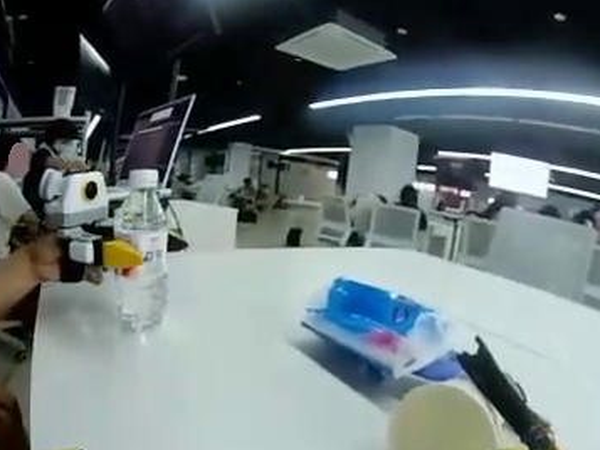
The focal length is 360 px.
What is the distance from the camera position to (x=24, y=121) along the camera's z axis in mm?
3783

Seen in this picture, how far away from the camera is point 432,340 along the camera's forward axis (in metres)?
0.298

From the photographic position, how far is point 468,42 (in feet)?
10.046

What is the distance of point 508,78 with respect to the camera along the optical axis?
11.257ft

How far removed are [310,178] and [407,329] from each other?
526.6 cm

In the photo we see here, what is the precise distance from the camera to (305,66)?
174.48 inches

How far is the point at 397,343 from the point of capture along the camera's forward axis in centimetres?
28.1

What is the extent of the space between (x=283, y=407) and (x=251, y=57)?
474.8cm

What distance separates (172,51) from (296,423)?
91.6cm

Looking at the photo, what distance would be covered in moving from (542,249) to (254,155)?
4775 mm

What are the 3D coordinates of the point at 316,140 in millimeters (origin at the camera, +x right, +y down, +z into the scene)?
(271, -1359, 5566)

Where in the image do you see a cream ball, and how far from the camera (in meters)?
(441, 435), 0.172 meters

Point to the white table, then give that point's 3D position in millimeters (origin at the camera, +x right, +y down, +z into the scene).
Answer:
(217, 444), at (-55, 145, 201)

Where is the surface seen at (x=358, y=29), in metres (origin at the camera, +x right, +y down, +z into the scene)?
(0.578, -1.958, 3.102)

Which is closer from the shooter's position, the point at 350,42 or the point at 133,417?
the point at 133,417

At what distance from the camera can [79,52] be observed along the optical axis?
4.129ft

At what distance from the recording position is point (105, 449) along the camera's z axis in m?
0.171

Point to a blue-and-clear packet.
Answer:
(382, 331)

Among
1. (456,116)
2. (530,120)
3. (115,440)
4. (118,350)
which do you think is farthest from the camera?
(456,116)

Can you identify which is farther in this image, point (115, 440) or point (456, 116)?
point (456, 116)
